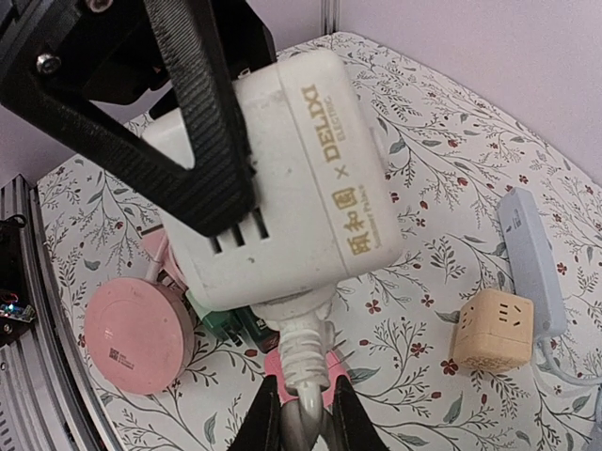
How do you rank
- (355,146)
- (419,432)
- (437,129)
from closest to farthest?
(355,146), (419,432), (437,129)

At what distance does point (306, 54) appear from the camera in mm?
67

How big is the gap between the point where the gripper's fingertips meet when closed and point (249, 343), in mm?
192

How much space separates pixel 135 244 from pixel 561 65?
0.65 meters

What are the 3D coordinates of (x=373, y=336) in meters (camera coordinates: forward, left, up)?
(0.272, -0.064, -0.102)

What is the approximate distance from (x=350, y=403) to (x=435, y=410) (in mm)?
219

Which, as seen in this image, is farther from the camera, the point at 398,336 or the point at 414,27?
the point at 414,27

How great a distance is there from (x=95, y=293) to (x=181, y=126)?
0.762 ft

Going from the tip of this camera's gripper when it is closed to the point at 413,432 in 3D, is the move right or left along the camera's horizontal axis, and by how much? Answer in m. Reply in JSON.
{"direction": "right", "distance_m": 0.092}

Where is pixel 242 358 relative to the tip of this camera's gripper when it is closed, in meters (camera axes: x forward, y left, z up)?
(0.170, 0.054, -0.066)

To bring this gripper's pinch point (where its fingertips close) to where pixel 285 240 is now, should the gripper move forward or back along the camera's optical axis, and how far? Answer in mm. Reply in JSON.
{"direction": "back", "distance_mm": 20}

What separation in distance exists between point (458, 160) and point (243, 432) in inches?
16.80

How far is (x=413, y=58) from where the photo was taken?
22.37 inches

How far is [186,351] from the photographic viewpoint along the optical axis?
23.1 cm

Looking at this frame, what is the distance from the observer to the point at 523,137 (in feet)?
1.42

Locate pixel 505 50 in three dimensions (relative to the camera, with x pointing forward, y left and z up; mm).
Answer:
(405, -338, 289)

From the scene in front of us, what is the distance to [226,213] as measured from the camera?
0.225ft

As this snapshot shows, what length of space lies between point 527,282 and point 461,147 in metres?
0.22

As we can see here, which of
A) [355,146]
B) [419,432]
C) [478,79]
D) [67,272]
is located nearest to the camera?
[355,146]

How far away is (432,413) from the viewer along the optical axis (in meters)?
0.23

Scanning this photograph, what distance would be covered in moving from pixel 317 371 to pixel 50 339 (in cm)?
35.0

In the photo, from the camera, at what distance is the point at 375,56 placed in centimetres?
56.8

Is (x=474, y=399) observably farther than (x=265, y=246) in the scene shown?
Yes

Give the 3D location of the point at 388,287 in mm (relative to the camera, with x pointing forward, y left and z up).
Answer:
(299, -83, -61)

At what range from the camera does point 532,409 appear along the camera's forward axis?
215 mm

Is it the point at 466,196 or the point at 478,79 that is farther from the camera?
the point at 478,79

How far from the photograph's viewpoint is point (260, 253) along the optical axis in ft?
0.25
